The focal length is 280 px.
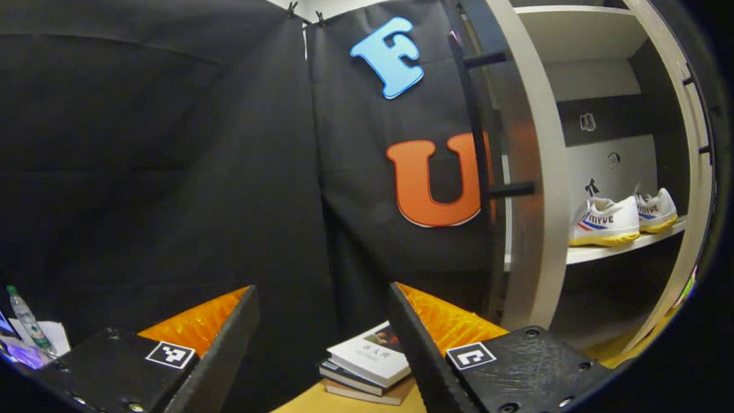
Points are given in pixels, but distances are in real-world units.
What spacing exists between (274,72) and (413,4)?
0.66 meters

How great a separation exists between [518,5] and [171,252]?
112.8cm

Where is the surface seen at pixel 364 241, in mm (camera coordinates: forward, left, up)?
(1000, 9, -149)

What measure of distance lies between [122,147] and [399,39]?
102.2cm

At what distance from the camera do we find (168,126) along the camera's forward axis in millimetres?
572

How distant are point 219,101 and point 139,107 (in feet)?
0.90

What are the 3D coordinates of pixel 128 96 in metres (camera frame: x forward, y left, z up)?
(0.445, 0.611, 0.298)

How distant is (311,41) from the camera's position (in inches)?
39.57

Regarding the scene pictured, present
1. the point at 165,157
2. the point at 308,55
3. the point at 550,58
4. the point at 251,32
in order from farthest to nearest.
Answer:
the point at 308,55, the point at 251,32, the point at 165,157, the point at 550,58

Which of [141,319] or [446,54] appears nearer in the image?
[141,319]

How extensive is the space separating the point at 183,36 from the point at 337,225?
95.2 cm

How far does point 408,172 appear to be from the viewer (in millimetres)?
902

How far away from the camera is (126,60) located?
0.40 metres

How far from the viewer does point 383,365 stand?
451 millimetres

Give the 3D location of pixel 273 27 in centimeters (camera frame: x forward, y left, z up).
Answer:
(85.3, 37.1, 83.4)

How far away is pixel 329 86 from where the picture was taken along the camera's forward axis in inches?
39.23

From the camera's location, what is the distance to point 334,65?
3.205ft

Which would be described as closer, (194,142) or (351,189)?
(194,142)

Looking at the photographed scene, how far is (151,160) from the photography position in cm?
54.3

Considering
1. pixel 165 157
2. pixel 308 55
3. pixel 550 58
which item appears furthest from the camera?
pixel 308 55

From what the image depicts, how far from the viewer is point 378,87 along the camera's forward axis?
92.1 cm

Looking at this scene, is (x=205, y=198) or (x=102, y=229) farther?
(x=205, y=198)

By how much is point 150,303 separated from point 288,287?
49.5 centimetres
